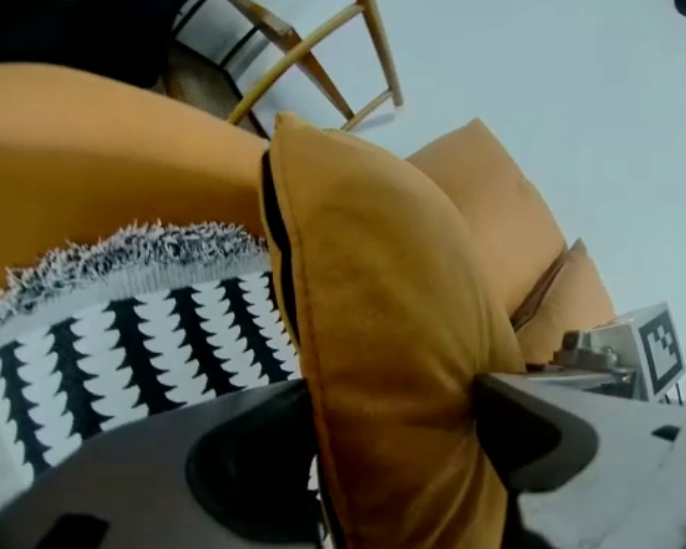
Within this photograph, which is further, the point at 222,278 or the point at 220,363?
the point at 222,278

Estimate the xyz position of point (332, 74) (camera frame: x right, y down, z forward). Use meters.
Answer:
(-0.063, -0.611, 0.558)

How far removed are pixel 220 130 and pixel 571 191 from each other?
673mm

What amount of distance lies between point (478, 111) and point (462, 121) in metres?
0.052

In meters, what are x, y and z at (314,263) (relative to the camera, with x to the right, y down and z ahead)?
(-0.009, -0.004, 0.073)

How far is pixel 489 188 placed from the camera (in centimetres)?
33.0

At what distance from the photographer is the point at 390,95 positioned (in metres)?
0.418

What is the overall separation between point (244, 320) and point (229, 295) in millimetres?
37

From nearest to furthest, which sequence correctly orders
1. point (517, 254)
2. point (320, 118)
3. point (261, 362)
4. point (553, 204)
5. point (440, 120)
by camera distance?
point (261, 362), point (517, 254), point (553, 204), point (440, 120), point (320, 118)

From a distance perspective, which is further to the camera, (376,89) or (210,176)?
(376,89)

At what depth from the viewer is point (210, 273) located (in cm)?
27.2

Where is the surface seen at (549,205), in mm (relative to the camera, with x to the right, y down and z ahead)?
(466, -162, 363)

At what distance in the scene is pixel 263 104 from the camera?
0.621m

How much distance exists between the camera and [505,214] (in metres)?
0.319

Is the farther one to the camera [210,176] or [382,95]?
[382,95]

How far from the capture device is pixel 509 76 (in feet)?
1.131

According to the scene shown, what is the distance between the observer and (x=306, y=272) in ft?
0.239

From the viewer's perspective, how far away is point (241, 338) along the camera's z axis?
0.873 ft

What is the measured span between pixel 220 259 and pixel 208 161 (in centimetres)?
12.1

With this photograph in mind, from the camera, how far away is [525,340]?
282 millimetres

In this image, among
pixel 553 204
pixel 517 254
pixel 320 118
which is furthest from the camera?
pixel 320 118

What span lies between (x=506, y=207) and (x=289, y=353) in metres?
0.430

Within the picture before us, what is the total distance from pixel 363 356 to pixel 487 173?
42.9cm
